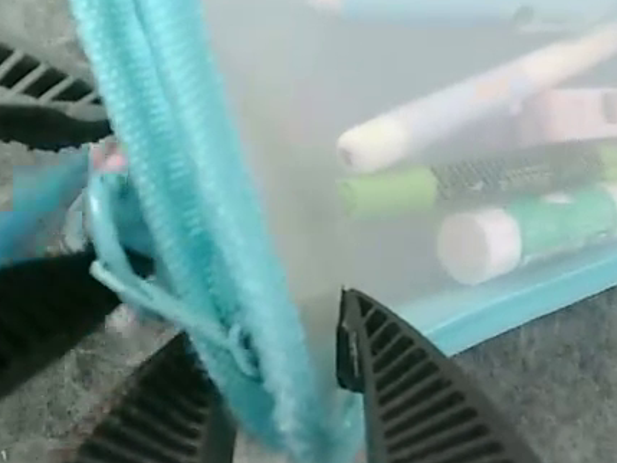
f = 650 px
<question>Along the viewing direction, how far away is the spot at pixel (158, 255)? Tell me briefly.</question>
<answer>I'd say 10.8 centimeters.</answer>
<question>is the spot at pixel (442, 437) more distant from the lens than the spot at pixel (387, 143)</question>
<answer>no</answer>
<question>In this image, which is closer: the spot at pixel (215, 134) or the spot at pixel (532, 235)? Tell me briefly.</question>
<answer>The spot at pixel (215, 134), I think.</answer>
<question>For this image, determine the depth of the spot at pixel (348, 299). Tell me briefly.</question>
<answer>About 12.9 centimeters.</answer>
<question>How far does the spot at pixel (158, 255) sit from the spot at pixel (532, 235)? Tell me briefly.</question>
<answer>Straight line: 13.2 centimeters.</answer>
